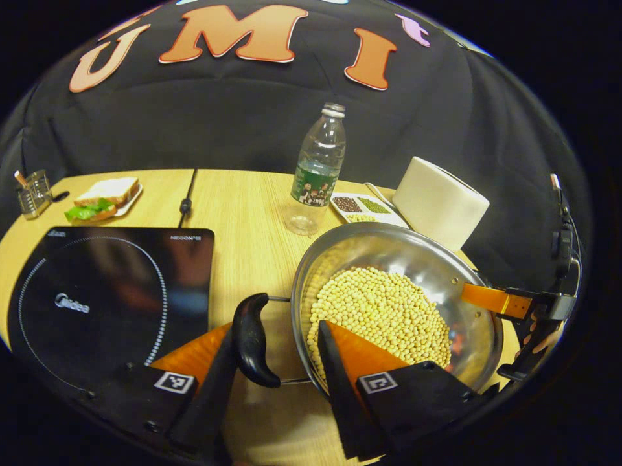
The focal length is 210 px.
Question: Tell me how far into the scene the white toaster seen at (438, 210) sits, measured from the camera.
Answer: Around 314 millimetres.

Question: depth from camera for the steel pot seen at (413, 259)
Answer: Maybe 237 millimetres.

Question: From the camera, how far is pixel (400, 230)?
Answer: About 234 millimetres from the camera.

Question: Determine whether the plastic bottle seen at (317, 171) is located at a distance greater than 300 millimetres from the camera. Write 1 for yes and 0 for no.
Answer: 0

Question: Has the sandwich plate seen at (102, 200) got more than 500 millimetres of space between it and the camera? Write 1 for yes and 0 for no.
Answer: 0

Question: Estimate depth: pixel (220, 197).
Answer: I'd say 335 millimetres.

